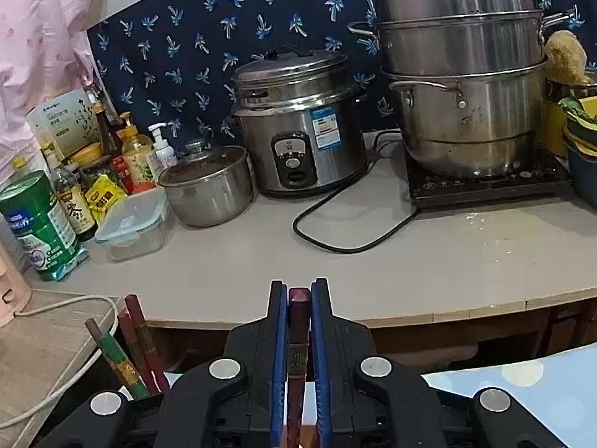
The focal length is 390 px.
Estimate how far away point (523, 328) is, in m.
0.55
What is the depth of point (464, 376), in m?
0.36
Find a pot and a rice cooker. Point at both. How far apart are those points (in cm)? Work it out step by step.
Pot: pixel (209, 186), depth ≈ 70.8 cm
Rice cooker: pixel (295, 108), depth ≈ 66.4 cm
Difference in the image plane ≈ 21.2 cm
Depth difference = 70.8 − 66.4 = 4.4 cm
Straight-line distance = √(difference in the image plane² + depth difference²) = √(21.2² + 4.4²) = 21.7 cm
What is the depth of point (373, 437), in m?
0.06
